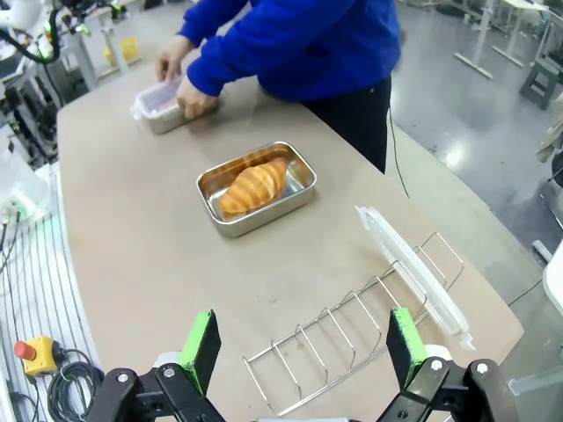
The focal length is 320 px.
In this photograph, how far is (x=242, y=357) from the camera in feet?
1.363

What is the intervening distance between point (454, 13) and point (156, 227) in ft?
16.360

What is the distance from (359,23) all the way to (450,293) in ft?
1.710

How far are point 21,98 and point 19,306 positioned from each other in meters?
1.746

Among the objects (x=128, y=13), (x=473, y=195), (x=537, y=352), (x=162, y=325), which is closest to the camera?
(x=162, y=325)

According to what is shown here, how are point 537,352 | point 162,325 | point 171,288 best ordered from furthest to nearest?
point 537,352 > point 171,288 > point 162,325

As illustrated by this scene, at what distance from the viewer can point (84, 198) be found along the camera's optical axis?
601 millimetres

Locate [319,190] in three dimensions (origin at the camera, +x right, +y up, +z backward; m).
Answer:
(0.069, 0.053, -0.576)

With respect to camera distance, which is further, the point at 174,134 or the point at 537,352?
the point at 537,352

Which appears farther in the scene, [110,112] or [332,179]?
[110,112]

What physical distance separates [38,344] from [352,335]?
619 millimetres

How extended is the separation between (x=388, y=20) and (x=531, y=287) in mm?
1509

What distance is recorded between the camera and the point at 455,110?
2094 millimetres

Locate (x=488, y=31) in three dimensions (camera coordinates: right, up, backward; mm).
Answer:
(2846, 2598, -3185)

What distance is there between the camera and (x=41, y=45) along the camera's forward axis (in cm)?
136.9

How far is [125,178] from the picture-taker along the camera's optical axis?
0.621m

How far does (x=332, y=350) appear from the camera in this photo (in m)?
0.415

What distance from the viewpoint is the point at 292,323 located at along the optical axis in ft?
1.445

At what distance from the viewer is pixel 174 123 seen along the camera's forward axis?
0.687 meters

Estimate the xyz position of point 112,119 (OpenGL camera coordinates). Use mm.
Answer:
(-461, 273, -754)

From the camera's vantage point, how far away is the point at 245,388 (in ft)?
1.279

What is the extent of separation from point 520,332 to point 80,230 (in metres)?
0.826

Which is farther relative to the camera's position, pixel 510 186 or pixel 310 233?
pixel 510 186
